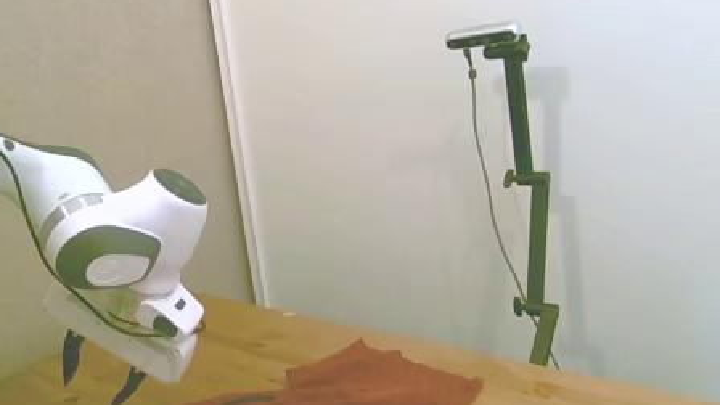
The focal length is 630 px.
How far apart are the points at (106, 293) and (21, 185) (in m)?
0.157
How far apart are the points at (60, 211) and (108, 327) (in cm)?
19.8
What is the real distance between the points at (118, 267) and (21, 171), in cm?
14.8
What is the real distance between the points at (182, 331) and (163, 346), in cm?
5.1
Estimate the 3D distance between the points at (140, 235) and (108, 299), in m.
0.127
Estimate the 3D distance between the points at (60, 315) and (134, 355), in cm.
10.7
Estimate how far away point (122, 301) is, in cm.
73.3
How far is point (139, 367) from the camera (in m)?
0.804
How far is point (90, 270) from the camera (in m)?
0.639
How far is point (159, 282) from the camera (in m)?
0.728
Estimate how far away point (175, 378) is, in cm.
78.4
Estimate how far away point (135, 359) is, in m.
0.791
